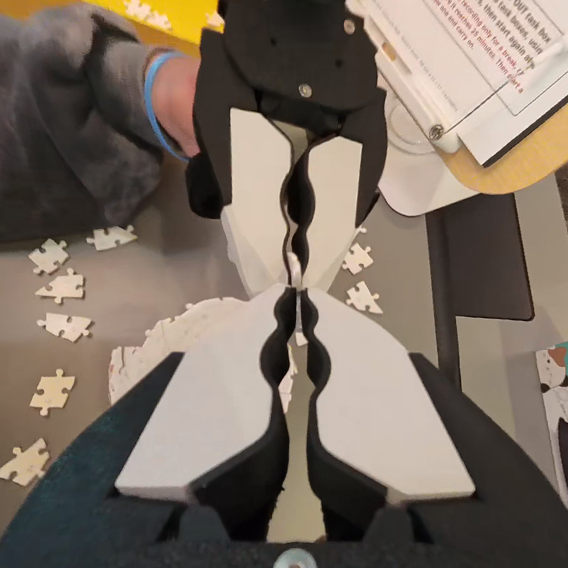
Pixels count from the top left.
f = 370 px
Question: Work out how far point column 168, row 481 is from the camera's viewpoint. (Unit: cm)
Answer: 6.2

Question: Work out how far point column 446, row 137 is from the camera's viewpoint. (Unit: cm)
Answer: 30.2

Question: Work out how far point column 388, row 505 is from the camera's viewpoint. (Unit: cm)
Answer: 5.9

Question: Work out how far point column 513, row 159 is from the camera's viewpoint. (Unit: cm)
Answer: 28.3

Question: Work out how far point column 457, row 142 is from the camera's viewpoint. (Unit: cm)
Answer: 30.6

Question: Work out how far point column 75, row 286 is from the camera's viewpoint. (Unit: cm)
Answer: 36.3

